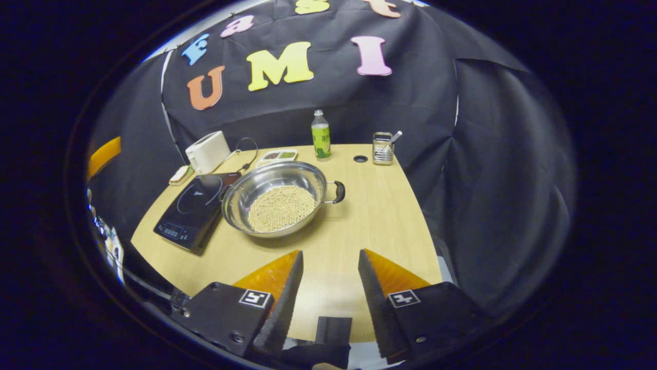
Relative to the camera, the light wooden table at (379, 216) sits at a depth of 38.0 centimetres.
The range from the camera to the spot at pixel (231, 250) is 31.8 centimetres.
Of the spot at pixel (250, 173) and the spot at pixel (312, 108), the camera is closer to the spot at pixel (250, 173).
